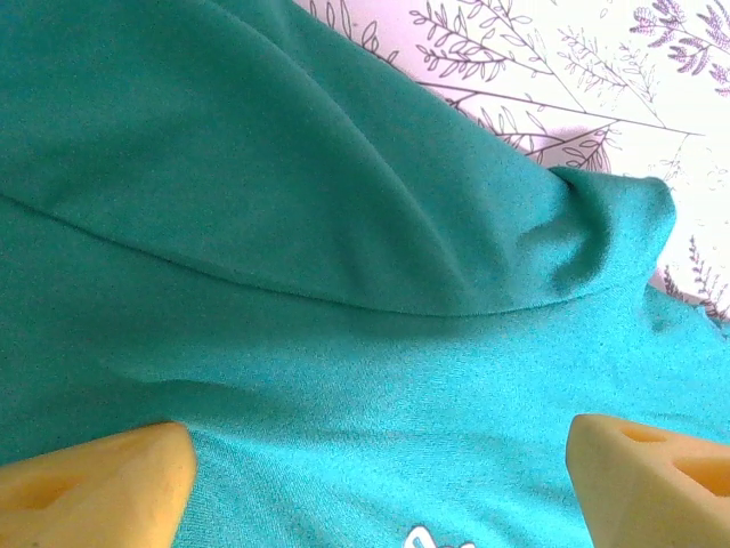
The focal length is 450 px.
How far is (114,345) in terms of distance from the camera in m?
0.085

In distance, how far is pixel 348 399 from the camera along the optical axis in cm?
9.9

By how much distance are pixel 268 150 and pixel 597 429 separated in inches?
3.40

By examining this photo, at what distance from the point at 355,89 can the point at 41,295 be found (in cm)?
7.9

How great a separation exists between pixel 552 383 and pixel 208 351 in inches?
3.84

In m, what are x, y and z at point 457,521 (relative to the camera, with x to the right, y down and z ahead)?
(0.025, 0.069, 0.124)

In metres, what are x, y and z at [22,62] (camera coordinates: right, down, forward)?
(-0.063, -0.039, 0.080)

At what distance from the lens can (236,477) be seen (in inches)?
3.83

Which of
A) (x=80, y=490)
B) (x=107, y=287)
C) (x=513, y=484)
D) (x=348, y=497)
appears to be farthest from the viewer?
(x=513, y=484)

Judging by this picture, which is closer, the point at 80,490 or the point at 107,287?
the point at 80,490

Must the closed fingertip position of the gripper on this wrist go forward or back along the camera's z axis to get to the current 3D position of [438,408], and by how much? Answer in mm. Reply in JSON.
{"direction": "forward", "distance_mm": 18}

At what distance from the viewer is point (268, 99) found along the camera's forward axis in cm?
9.4

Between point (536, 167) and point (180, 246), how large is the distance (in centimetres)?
9.8

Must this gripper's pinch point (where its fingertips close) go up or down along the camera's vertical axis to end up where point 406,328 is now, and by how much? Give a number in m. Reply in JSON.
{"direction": "up", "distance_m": 0.022}

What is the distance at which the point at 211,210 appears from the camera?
0.303 ft

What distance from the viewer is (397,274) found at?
105 mm

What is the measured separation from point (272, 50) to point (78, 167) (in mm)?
45

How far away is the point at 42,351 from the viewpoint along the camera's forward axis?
81 mm

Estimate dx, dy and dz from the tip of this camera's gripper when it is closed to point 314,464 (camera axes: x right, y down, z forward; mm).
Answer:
(-14, 9, 8)

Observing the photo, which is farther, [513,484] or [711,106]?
[711,106]

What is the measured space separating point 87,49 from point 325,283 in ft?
0.213

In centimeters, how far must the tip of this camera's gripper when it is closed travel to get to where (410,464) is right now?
2.4

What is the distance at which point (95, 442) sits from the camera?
0.260ft

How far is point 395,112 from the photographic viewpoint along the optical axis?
11.0cm

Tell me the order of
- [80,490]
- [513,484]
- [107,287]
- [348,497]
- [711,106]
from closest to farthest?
[80,490]
[107,287]
[348,497]
[513,484]
[711,106]

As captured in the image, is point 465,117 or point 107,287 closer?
point 107,287

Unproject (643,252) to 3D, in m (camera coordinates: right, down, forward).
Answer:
(0.083, -0.007, 0.133)
